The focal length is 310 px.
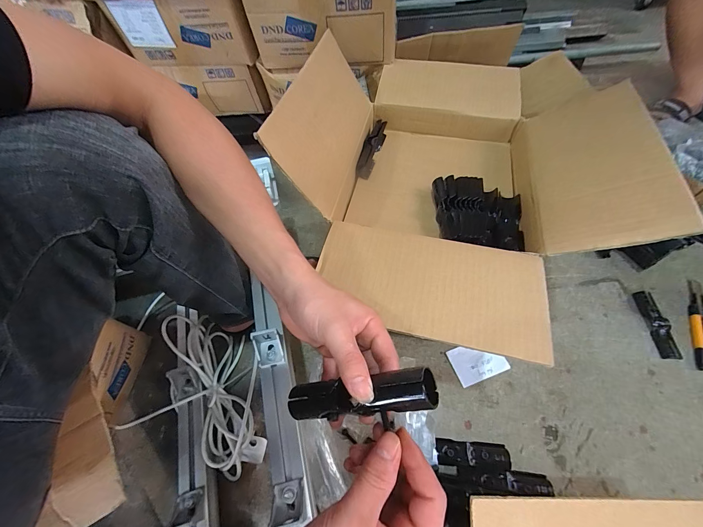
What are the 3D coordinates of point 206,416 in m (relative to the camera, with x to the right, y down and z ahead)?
(-0.238, 0.252, 0.505)

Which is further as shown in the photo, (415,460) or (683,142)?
(683,142)

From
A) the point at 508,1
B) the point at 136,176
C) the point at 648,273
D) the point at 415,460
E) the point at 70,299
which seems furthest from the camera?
the point at 508,1

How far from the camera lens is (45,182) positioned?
21.4 centimetres

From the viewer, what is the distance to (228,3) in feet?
1.856

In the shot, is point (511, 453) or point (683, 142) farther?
point (683, 142)

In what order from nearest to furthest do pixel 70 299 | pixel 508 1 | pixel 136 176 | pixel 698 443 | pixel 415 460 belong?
pixel 415 460 → pixel 136 176 → pixel 70 299 → pixel 698 443 → pixel 508 1

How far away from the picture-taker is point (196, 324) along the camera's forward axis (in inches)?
22.82

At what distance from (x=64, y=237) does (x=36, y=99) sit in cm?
9.8

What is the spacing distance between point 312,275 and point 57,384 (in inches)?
13.67

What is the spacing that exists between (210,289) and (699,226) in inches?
21.37

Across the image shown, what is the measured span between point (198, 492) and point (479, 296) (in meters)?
0.478

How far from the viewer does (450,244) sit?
388mm

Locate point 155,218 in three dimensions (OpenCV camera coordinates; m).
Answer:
(-0.179, -0.041, 0.282)

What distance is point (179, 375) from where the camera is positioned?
52.3 centimetres

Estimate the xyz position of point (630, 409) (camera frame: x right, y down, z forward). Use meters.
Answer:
(0.473, 0.247, 0.522)

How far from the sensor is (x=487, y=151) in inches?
22.72

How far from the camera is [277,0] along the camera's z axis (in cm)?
54.9

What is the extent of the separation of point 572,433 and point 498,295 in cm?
35.6

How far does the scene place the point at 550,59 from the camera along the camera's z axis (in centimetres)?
75.6

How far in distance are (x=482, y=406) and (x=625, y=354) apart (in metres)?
0.289

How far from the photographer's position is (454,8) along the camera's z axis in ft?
4.190

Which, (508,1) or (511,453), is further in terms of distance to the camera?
(508,1)
